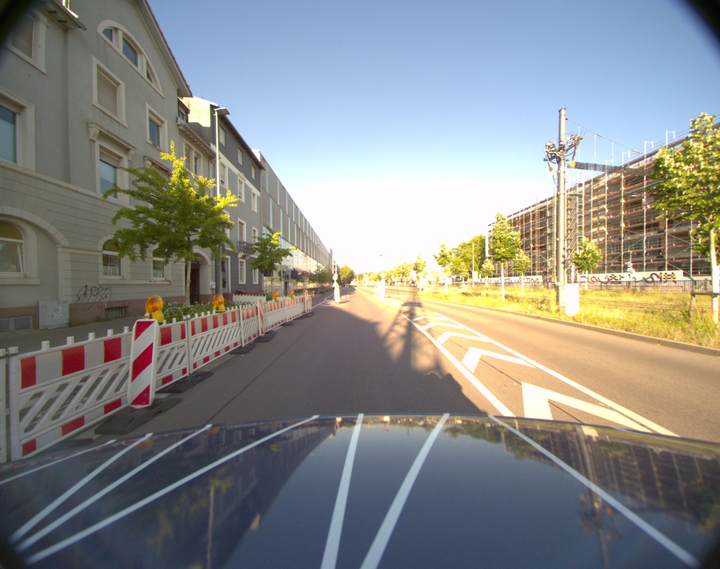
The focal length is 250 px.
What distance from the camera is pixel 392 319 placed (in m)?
12.0

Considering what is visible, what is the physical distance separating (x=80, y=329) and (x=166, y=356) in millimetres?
9747

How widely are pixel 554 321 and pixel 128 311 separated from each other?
18.0 meters

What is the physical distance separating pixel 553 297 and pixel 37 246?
1881 cm

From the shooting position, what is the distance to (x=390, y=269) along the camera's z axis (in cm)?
6640

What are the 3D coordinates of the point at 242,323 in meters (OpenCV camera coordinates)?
(-2.95, 0.89, 6.26)

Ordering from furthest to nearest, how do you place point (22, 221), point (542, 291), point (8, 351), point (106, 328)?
point (542, 291), point (106, 328), point (22, 221), point (8, 351)

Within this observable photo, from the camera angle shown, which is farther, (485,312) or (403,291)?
(403,291)

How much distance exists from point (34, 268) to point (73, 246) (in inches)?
55.8

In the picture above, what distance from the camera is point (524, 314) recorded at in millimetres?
11256

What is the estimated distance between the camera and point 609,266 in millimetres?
44925

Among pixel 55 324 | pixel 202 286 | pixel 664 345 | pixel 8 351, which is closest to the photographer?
pixel 664 345

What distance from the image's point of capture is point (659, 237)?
37479 mm

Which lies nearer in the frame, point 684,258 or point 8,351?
point 8,351

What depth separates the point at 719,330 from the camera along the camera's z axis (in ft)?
21.8

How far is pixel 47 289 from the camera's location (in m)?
8.72

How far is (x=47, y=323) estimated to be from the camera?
8.42 meters

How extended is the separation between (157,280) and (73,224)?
477 centimetres

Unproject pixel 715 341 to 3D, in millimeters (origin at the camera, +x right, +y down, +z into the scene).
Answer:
(8051, 1229, 5753)

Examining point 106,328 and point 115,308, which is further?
point 115,308

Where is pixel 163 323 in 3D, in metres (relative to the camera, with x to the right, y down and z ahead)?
(-6.94, 1.26, 8.88)

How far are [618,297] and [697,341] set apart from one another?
22.3 m

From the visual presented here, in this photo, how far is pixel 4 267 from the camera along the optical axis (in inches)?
318
